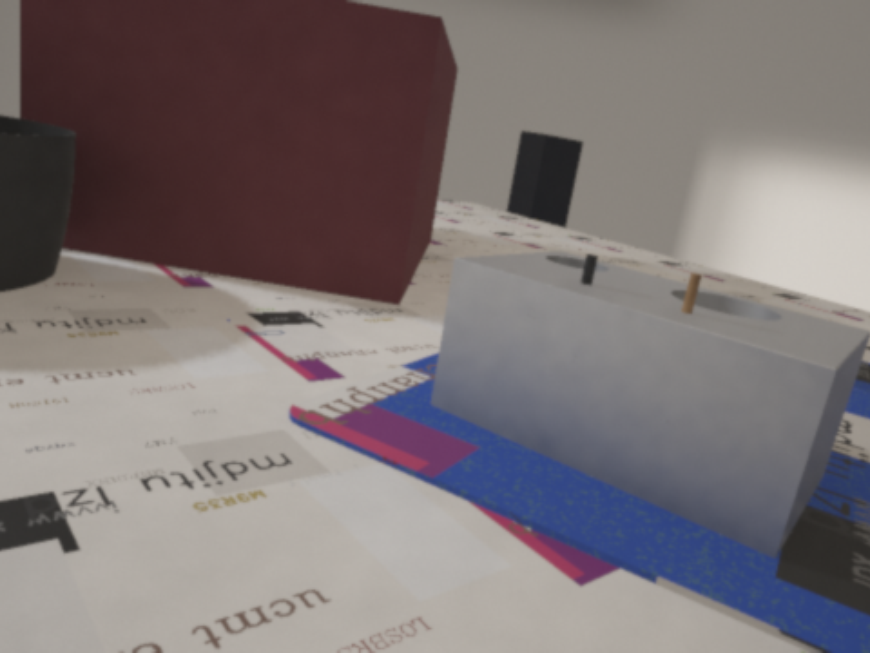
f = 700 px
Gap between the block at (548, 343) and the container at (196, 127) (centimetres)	14.1 cm
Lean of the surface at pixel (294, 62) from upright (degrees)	0 deg
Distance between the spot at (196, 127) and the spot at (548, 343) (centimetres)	32.5 cm
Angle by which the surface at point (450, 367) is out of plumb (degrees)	0 deg
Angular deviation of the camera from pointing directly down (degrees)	75 deg
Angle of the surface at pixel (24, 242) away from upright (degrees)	8 deg
